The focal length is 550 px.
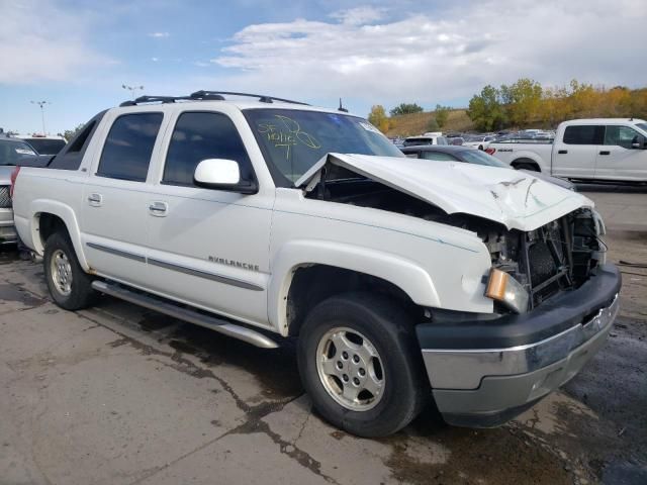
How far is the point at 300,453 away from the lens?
3025 millimetres

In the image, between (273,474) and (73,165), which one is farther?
(73,165)

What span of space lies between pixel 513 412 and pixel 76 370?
312cm

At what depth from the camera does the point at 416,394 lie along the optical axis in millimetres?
2861

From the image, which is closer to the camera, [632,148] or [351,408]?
[351,408]

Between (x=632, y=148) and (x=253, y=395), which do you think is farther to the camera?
(x=632, y=148)

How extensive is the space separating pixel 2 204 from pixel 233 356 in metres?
5.59

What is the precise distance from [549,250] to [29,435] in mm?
3249

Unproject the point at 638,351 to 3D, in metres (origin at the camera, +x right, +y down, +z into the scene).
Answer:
(2.51, 0.87, 4.40)

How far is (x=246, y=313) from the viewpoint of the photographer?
3.60 metres

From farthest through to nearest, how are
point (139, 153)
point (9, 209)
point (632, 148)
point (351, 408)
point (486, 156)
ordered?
point (632, 148) → point (486, 156) → point (9, 209) → point (139, 153) → point (351, 408)

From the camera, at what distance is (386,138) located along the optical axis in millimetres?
4766

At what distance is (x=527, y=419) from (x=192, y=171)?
2.79 m

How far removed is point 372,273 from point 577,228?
1759 millimetres

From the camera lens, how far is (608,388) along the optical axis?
12.5 feet

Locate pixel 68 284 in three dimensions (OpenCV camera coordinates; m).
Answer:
(-2.55, 0.42, 5.51)

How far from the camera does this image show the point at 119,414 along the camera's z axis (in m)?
3.45

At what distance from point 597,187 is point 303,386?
662 inches

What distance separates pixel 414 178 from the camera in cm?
299

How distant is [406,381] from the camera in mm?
2836

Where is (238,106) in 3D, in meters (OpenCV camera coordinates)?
(-0.59, -0.94, 3.83)

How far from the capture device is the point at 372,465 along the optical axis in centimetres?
291

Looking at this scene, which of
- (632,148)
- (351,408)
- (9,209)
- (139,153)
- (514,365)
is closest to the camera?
(514,365)
